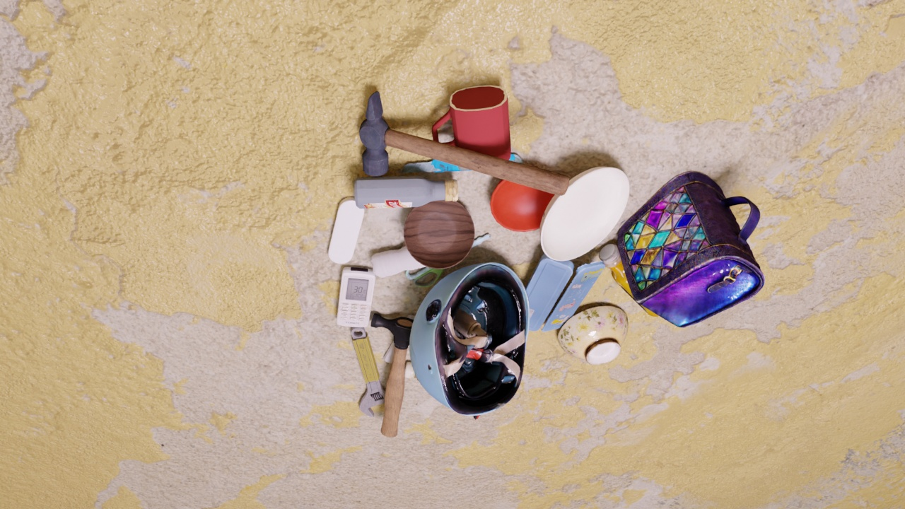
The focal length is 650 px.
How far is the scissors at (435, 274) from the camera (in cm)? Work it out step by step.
Edges: (405, 277), (490, 236)
Real size parallel to the image plane ≈ 16.8 cm
Size in pixels = √((490 − 405)² + (277 − 236)²) = 94 px
Distance from the camera = focal length × real size ÷ size in pixels = 650 × 16.8 ÷ 94 = 116.2 cm
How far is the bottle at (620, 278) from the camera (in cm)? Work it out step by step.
Edges: (609, 242), (652, 315)
Real size parallel to the image plane ≈ 15.6 cm
Size in pixels = √((652 − 609)² + (315 − 242)²) = 85 px
Distance from the camera = focal length × real size ÷ size in pixels = 650 × 15.6 ÷ 85 = 119.3 cm
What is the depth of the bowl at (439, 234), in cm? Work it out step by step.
Edges: (403, 234), (474, 234)
Real size parallel to the image plane ≈ 11.9 cm
Size in pixels = 474 − 403 = 71 px
Distance from the camera = focal length × real size ÷ size in pixels = 650 × 11.9 ÷ 71 = 108.9 cm
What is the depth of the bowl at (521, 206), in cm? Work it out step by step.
Edges: (490, 200), (543, 215)
Real size parallel to the image plane ≈ 9.2 cm
Size in pixels = √((543 − 490)² + (215 − 200)²) = 55 px
Distance from the camera = focal length × real size ÷ size in pixels = 650 × 9.2 ÷ 55 = 108.7 cm
